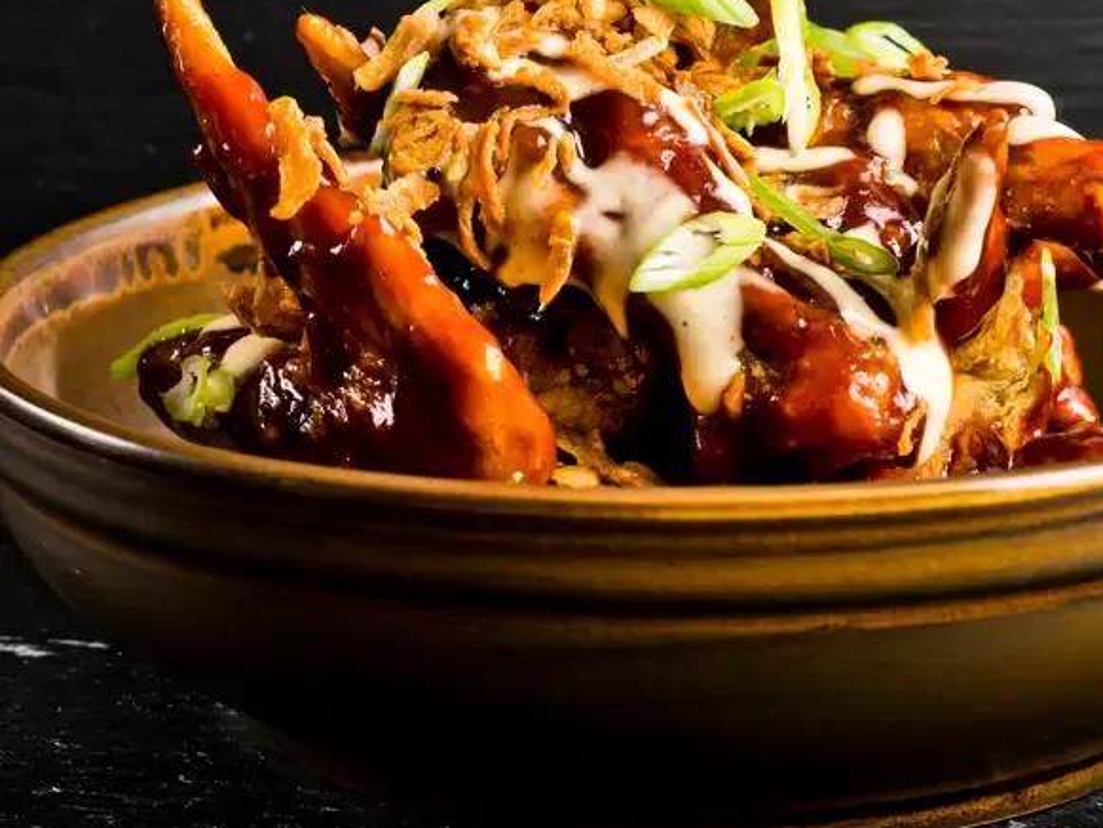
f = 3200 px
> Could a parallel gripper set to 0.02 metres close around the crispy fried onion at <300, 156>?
Yes.
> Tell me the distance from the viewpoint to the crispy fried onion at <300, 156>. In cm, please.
The depth is 42.5 centimetres.
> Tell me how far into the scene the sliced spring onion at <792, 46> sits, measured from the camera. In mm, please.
470 millimetres.
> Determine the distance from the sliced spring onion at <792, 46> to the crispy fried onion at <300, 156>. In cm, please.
Straight line: 8.2 centimetres.
